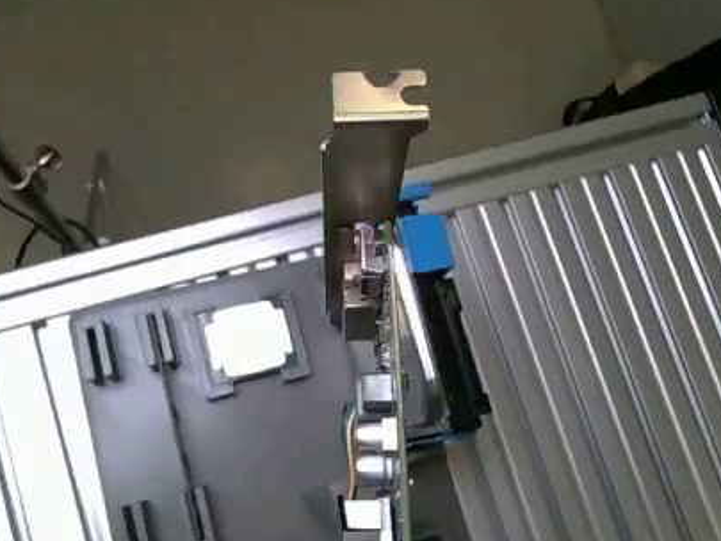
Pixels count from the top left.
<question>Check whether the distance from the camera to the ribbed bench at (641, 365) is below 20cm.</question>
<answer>No.</answer>
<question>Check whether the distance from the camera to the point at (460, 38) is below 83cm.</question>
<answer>No.</answer>
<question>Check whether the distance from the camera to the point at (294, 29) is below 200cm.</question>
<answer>Yes.</answer>
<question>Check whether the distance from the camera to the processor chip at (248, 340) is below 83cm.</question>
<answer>Yes.</answer>
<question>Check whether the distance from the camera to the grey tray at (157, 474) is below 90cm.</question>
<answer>Yes.</answer>
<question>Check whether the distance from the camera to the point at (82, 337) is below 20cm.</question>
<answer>No.</answer>
